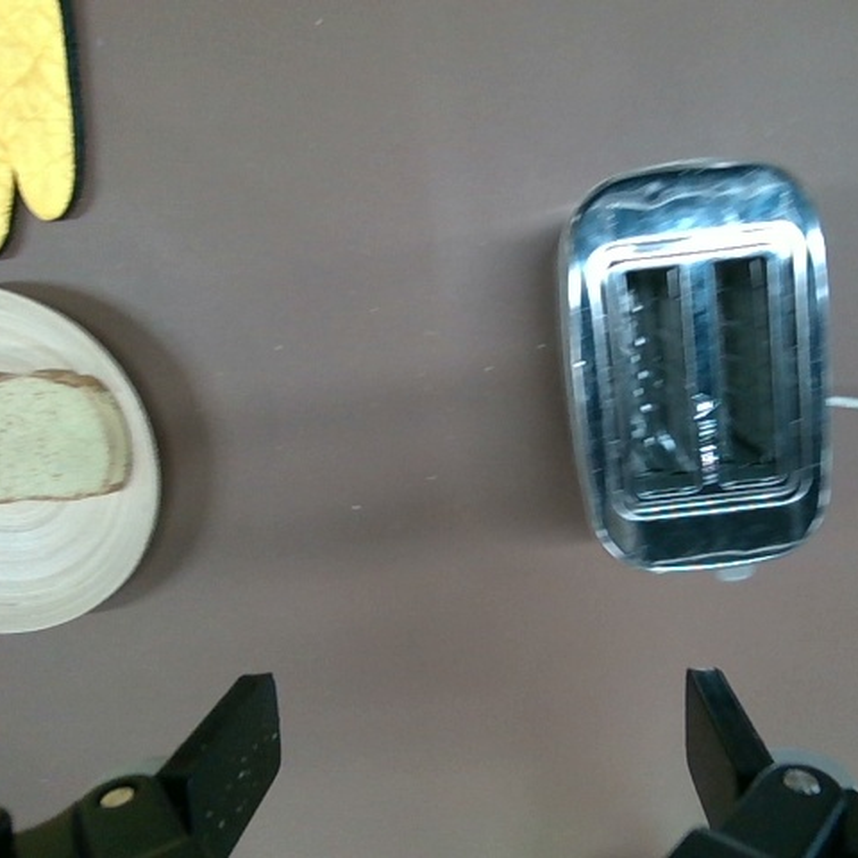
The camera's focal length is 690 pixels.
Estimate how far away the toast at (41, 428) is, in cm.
59.9
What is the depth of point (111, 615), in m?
0.646
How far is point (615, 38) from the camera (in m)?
0.542
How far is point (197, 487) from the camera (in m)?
0.621
